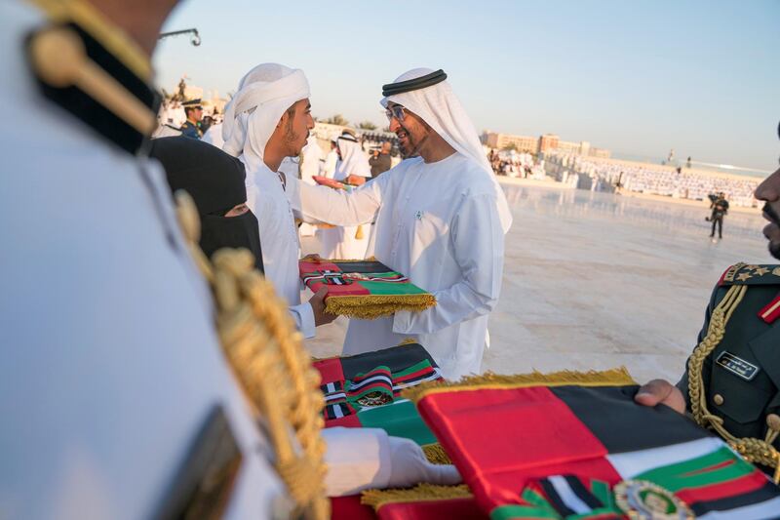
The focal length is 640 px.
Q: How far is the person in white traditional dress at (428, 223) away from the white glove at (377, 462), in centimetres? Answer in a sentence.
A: The vector from the person in white traditional dress at (428, 223) to the white glove at (377, 462) has a length of 118.5 centimetres.
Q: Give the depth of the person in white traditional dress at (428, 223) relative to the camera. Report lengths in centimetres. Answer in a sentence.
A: In this image, the depth of the person in white traditional dress at (428, 223) is roughly 199.4 centimetres.
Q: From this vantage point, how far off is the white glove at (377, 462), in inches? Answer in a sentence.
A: Relative to the camera, the white glove at (377, 462) sits at a depth of 34.8 inches.
